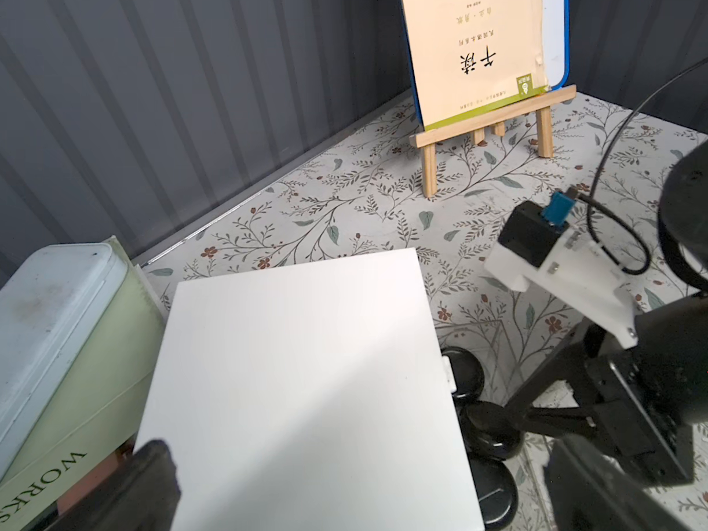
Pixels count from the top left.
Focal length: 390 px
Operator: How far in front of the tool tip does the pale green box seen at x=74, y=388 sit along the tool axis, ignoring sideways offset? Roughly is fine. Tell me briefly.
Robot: Close to 142 mm.
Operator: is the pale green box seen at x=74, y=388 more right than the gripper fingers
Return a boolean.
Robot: False
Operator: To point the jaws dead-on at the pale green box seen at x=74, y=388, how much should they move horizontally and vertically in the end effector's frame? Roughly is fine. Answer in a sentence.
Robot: The gripper should go 204 mm to the left and 129 mm down.
